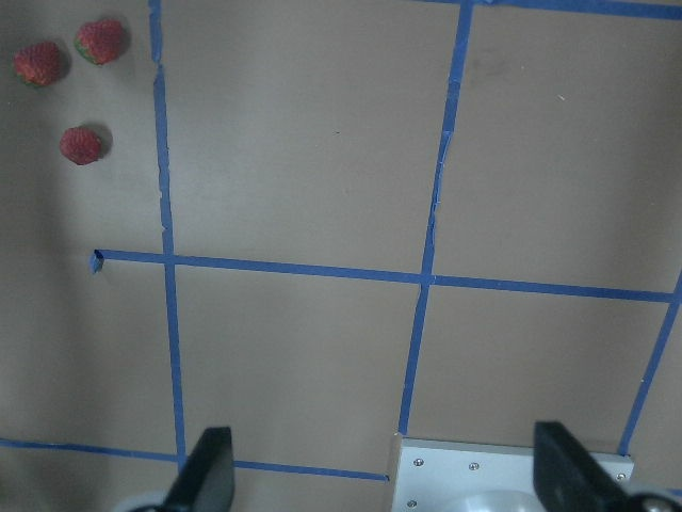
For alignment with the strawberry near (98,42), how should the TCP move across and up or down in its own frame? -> Left: 20.0 cm and up: 19.8 cm
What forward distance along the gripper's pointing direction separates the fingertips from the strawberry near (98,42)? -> Roughly 23.3 cm
